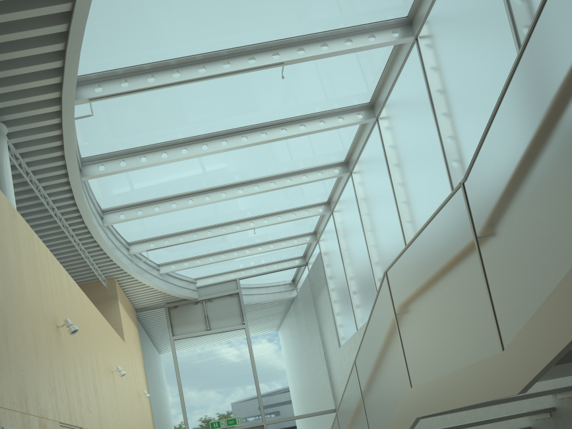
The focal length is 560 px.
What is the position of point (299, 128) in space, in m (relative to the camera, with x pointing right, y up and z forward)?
(0.20, 1.21, 9.14)

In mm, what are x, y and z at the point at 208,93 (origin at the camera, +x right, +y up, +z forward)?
(-996, 1472, 7945)

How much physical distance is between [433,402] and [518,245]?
1579 millimetres

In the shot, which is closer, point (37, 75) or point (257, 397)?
point (37, 75)

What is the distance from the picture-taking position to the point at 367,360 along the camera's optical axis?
18.2 feet

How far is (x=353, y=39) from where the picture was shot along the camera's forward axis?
7685mm

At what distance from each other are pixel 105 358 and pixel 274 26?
5201mm

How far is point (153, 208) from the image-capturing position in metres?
10.2

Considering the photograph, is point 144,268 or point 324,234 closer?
point 144,268

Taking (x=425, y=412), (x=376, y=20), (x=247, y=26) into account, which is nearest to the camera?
(x=425, y=412)

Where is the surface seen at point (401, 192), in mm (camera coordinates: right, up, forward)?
(1659, 281, 8587)

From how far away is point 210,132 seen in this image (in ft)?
28.8

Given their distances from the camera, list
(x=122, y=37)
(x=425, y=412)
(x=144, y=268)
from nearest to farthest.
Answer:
(x=425, y=412) → (x=122, y=37) → (x=144, y=268)

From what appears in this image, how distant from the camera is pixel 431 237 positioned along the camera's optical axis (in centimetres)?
389

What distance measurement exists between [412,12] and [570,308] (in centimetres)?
587

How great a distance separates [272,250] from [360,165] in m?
4.13

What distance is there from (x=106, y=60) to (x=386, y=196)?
4445 millimetres

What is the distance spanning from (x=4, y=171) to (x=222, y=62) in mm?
2809

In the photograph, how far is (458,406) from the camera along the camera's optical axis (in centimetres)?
356

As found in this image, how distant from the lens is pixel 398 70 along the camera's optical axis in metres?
8.34

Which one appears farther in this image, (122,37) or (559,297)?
(122,37)

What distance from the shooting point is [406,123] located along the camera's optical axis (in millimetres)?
8244

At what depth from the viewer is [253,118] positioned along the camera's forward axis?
8775mm
